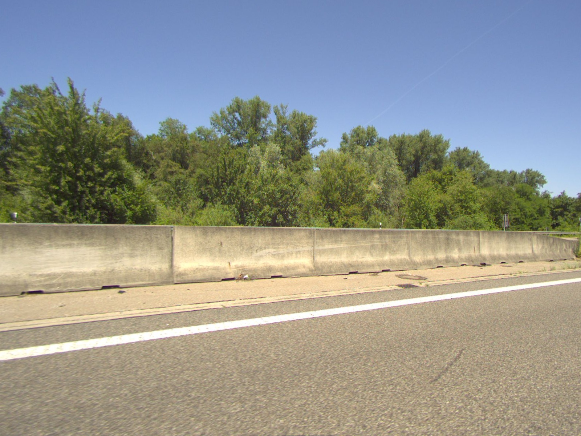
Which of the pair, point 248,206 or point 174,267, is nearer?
point 174,267

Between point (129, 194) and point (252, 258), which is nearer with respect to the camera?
point (252, 258)

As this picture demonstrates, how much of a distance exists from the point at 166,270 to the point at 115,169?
880 inches

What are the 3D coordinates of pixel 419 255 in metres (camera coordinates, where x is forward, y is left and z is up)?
(11.19, -4.10, -1.14)

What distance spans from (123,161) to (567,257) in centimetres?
2974

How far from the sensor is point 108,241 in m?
7.01

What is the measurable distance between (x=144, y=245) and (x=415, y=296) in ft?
17.9

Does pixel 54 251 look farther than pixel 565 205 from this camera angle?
No

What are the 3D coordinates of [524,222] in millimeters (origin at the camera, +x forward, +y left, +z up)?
(65927, -43930, -792)

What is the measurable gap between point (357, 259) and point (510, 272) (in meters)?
4.69

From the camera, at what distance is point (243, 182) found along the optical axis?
33.5 metres

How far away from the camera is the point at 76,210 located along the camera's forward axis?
2445 cm

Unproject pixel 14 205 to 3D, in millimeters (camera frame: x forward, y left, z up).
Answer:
(28046, 21213, 893)

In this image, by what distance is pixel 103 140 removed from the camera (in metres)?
25.6

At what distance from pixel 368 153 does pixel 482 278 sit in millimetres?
44193

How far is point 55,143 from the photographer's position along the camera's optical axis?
23.9 meters

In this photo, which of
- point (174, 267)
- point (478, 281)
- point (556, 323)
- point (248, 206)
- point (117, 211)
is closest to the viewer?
point (556, 323)

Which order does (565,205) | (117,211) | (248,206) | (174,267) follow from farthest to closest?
(565,205)
(248,206)
(117,211)
(174,267)

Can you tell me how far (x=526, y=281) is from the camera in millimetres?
8979

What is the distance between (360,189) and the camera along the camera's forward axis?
42.6 m

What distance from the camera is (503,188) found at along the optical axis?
5284 centimetres

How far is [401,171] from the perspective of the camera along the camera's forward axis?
174ft

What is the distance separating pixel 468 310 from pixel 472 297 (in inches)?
51.5
